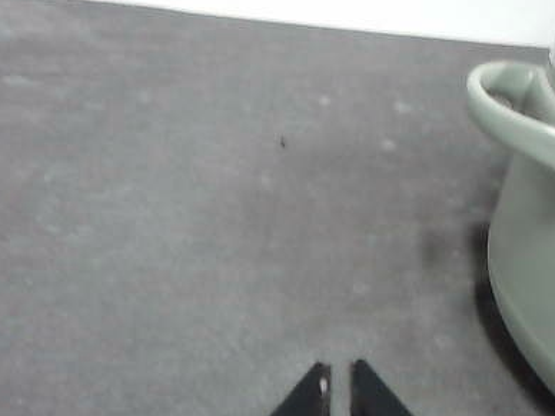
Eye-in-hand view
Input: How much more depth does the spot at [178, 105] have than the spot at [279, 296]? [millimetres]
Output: 192 mm
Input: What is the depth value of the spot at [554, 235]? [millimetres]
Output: 232 mm
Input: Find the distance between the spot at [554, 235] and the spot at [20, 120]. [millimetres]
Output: 375 mm
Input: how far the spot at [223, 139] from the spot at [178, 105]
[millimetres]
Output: 68 mm
